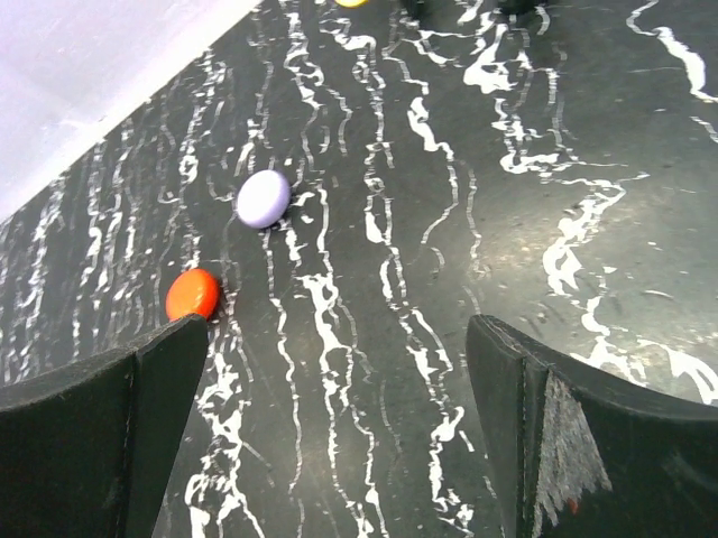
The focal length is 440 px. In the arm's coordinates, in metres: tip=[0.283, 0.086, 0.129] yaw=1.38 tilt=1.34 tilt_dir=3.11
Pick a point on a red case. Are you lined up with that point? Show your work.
Red case: pixel (192, 294)
Spot straight below the gripper: (462, 375)
Offset right in the picture ~ -0.210 m
Offset up in the picture ~ 0.085 m
Picture right, in the arm's axes = (cos(yaw), sin(yaw)) = (cos(1.38), sin(1.38)) = (0.190, 0.982)
Picture up, in the arm's axes = (-sin(yaw), cos(yaw)) = (-0.982, 0.190)
Move = offset right * picture right + offset up * picture up = -0.210 * (0.190, 0.982) + 0.085 * (-0.982, 0.190) = (-0.123, -0.190) m
Target = tip + move = (0.283, 0.086) + (-0.123, -0.190) = (0.160, -0.104) m
Length of the move = sqrt((-0.123)**2 + (-0.190)**2) = 0.226 m
Lined up (within 0.02 m)? 0.226 >= 0.02, so no
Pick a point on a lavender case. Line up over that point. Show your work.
Lavender case: pixel (264, 198)
Spot straight below the gripper: (462, 375)
Offset right in the picture ~ -0.137 m
Offset up in the picture ~ 0.151 m
Picture right, in the arm's axes = (cos(yaw), sin(yaw)) = (cos(1.38), sin(1.38)) = (0.190, 0.982)
Picture up, in the arm's axes = (-sin(yaw), cos(yaw)) = (-0.982, 0.190)
Move = offset right * picture right + offset up * picture up = -0.137 * (0.190, 0.982) + 0.151 * (-0.982, 0.190) = (-0.174, -0.106) m
Target = tip + move = (0.283, 0.086) + (-0.174, -0.106) = (0.109, -0.020) m
Length of the move = sqrt((-0.174)**2 + (-0.106)**2) = 0.204 m
Lined up already (within 0.02 m)? 0.204 >= 0.02, so no
